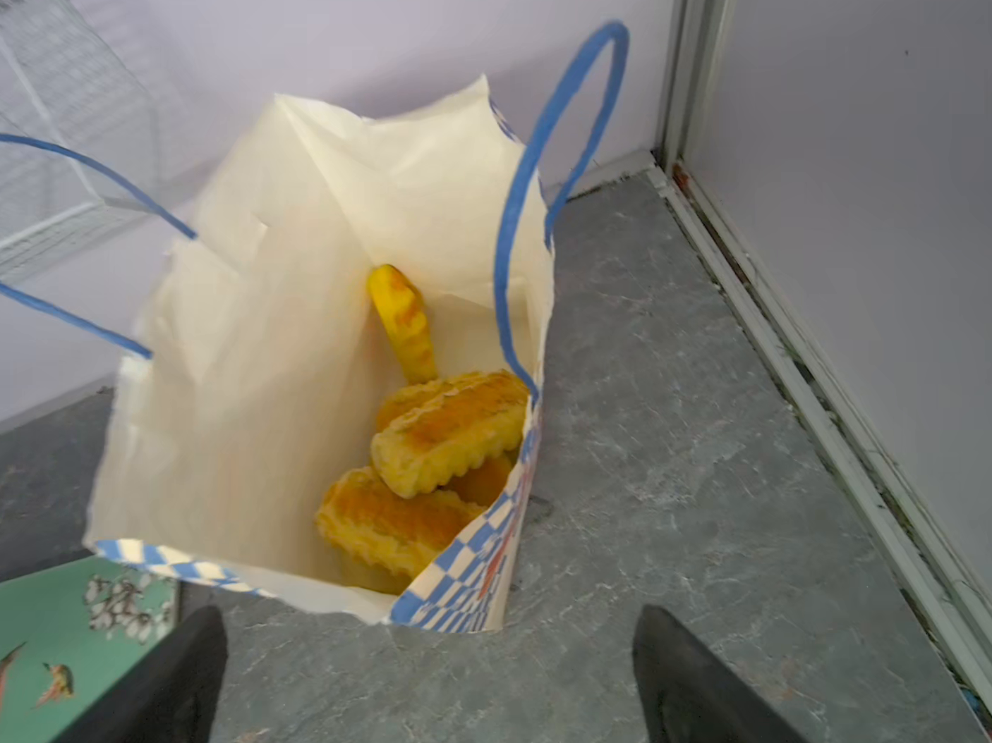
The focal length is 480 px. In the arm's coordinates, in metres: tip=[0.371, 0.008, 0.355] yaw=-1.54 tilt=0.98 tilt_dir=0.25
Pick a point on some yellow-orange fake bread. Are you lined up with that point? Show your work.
Yellow-orange fake bread: at (464, 427)
Where the gripper would land if lowered vertically: (551, 629)
Error right in the image ≈ -0.040 m
Error up in the image ≈ 0.127 m
Image right, in the arm's axes = (cos(yaw), sin(yaw)) = (cos(-1.54), sin(-1.54)) = (0.031, -1.000)
Image up, in the arm's axes = (-sin(yaw), cos(yaw)) = (1.000, 0.031)
Move = error right × image right + error up × image up = -0.040 × (0.031, -1.000) + 0.127 × (1.000, 0.031) = (0.126, 0.044) m
Goal = tip + move = (0.371, 0.008) + (0.126, 0.044) = (0.497, 0.052) m
Length of the move = √(0.126² + 0.044²) = 0.133 m
Lined up (within 0.02 m)? 0.133 ≥ 0.02, so no
